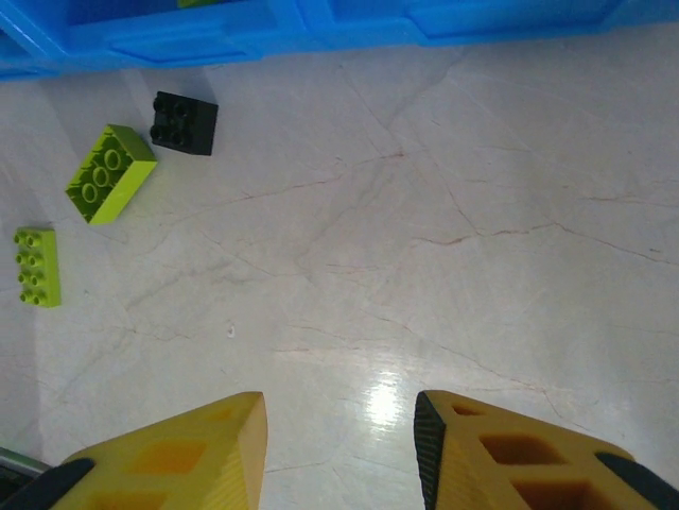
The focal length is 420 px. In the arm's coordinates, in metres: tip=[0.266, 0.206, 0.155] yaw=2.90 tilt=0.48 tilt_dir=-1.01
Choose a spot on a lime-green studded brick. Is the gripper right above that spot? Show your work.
Lime-green studded brick: pixel (36, 268)
Spot straight below the gripper: (433, 287)
Error right in the picture: about -0.310 m
Error up in the picture: about -0.001 m
Picture right, in the arm's axes = (cos(yaw), sin(yaw)) = (cos(2.90), sin(2.90)) = (-0.971, 0.239)
Picture up, in the arm's axes = (-sin(yaw), cos(yaw)) = (-0.239, -0.971)
Move = error right * picture right + error up * picture up = -0.310 * (-0.971, 0.239) + (-0.001) * (-0.239, -0.971) = (0.301, -0.073) m
Goal = tip + move = (0.266, 0.206) + (0.301, -0.073) = (0.567, 0.133) m
Length of the move = sqrt(0.301^2 + (-0.073)^2) = 0.310 m
Lined up (within 0.02 m)? 0.310 >= 0.02, so no
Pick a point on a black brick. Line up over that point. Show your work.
Black brick: pixel (185, 122)
Spot straight below the gripper: (433, 287)
Error right in the picture: about -0.141 m
Error up in the picture: about 0.094 m
Picture right, in the arm's axes = (cos(yaw), sin(yaw)) = (cos(2.90), sin(2.90)) = (-0.971, 0.239)
Picture up, in the arm's axes = (-sin(yaw), cos(yaw)) = (-0.239, -0.971)
Move = error right * picture right + error up * picture up = -0.141 * (-0.971, 0.239) + 0.094 * (-0.239, -0.971) = (0.114, -0.125) m
Goal = tip + move = (0.266, 0.206) + (0.114, -0.125) = (0.380, 0.081) m
Length of the move = sqrt(0.114^2 + (-0.125)^2) = 0.169 m
Lined up before moving (within 0.02 m)? 0.169 >= 0.02, so no
